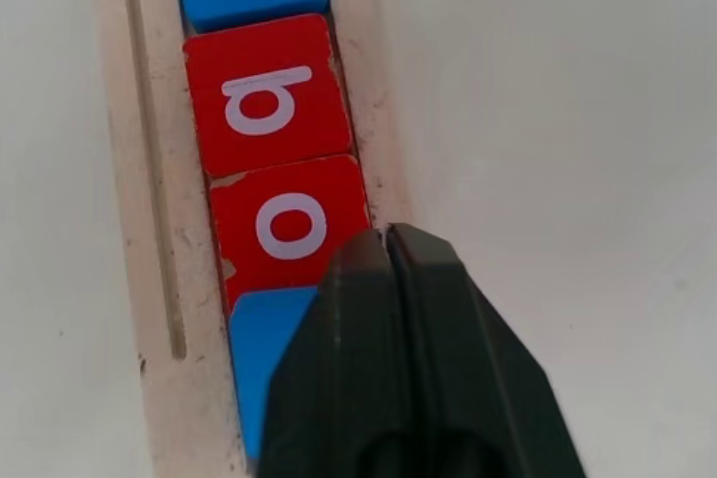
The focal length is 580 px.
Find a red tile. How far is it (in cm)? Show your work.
Position in the image: (283, 217)
Edges: (218, 244), (367, 214)
Size in the image = sqrt((367 - 218)^2 + (244 - 214)^2) = 152 px
Real size ≈ 2.8 cm
Distance from the camera = focal length * real size / size in the image = 580 * 2.8 / 152 = 10.7 cm
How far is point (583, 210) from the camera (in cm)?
13.7
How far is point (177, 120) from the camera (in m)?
0.117
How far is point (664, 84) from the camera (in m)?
0.142
